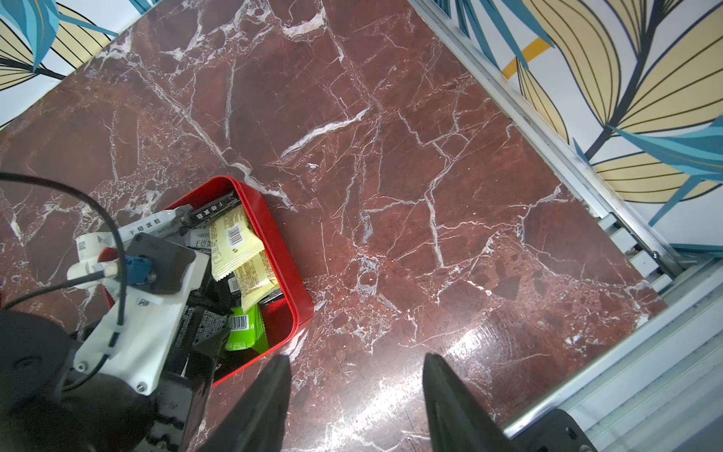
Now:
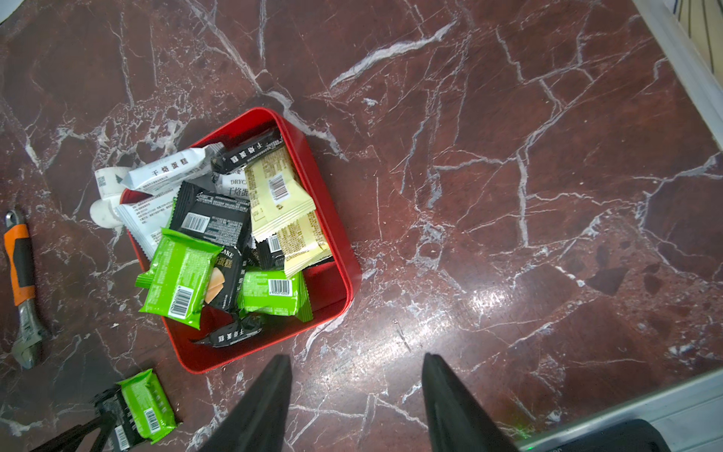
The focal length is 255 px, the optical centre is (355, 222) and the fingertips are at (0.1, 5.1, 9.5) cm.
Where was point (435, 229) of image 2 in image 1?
[371, 261]
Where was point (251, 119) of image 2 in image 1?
[214, 184]
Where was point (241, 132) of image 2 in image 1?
[206, 195]
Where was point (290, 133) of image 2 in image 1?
[246, 192]
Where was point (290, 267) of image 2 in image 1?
[246, 303]
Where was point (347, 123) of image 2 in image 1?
[295, 183]
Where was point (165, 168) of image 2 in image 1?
[140, 228]
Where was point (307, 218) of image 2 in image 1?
[260, 259]
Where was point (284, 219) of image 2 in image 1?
[238, 259]
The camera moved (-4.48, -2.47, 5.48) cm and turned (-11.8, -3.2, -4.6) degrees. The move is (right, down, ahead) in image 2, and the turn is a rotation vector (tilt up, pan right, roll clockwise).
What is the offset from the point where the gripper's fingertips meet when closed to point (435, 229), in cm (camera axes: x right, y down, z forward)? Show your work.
Same point in image 1: (371, 261)
Lens distortion: small
Without the rotation = (371, 261) rotated by (11.8, 3.2, 4.6) degrees = (384, 210)
Disparity in x = 384 - 435 = -51 px
Pixels from centre = 384 - 355 = 29 px
Depth = (focal length · move right - pixels from centre · move ahead) / disparity = (255 · (-4.48) - 29 · 5.48) / (-51) = (-1142.4 - 158.92) / (-51) = -1301.32 / (-51) = 25.5 cm
Right of the camera = (x - centre x) · depth / focal length = (435 - 355) · 25.5 / 255 = 8.0 cm
Down from the camera = (y - centre y) · depth / focal length = (229 - 222) · 25.5 / 255 = 0.7 cm
From the fingertips = (right, down, depth) - fingertips = (8.0, 0.7, 25.5) - (0.1, 5.1, 9.5) = (7.9, -4.4, 16.0) cm
Would the fingertips close on that exact spot? no
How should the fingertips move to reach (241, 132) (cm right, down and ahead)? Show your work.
Same point in image 1: (206, 195)
Lens distortion: small
Without the rotation = (206, 195) rotated by (11.8, 3.2, 4.6) degrees = (223, 130)
Disparity in x = 223 - 241 = -18 px
Pixels from centre = 223 - 355 = -132 px
Depth = (focal length · move right - pixels from centre · move ahead) / disparity = (255 · (-4.48) - (-132) · 5.48) / (-18) = (-1142.4 - (-723.36)) / (-18) = -419.04 / (-18) = 23.3 cm
Right of the camera ≈ -10.4 cm
Down from the camera ≈ -7.6 cm
From the fingertips = (right, down, depth) - fingertips = (-10.4, -7.6, 23.3) - (0.1, 5.1, 9.5) = (-10.5, -12.7, 13.8) cm
Would the fingertips close on that exact spot? no
